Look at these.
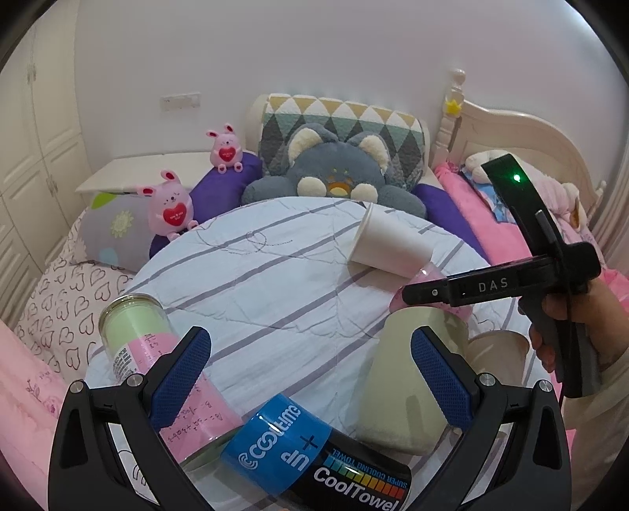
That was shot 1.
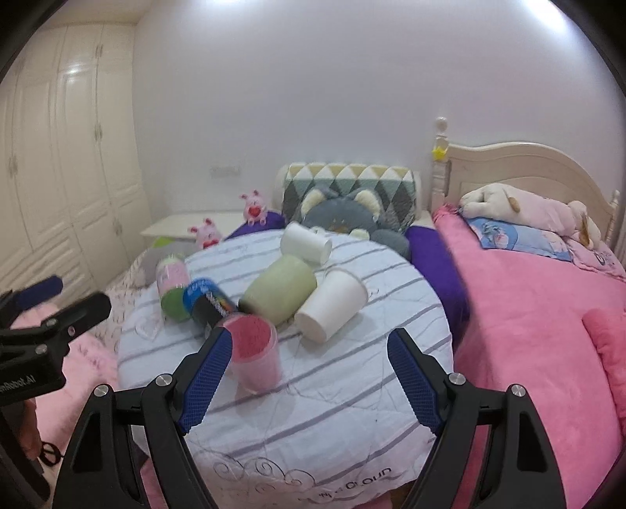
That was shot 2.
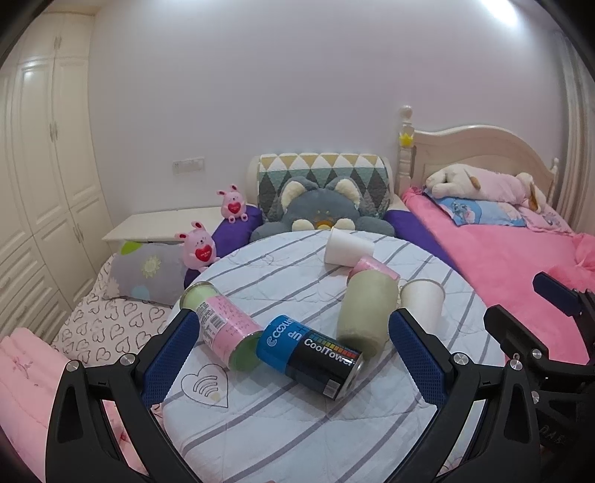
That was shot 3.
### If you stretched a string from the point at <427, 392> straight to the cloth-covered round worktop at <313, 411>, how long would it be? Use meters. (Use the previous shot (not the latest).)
0.184

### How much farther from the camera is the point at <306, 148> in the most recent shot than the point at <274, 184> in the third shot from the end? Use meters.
0.418

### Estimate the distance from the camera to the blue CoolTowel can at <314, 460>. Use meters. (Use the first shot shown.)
0.095

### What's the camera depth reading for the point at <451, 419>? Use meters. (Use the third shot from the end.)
0.063

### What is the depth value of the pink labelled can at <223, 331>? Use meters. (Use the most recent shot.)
0.240

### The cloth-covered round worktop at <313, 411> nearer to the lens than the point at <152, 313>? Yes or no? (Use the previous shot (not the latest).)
Yes

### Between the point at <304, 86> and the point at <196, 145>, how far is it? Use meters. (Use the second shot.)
0.836

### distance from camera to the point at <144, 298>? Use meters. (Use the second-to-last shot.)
0.391

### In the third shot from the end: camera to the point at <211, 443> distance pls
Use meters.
0.095

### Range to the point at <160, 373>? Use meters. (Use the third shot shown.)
0.067

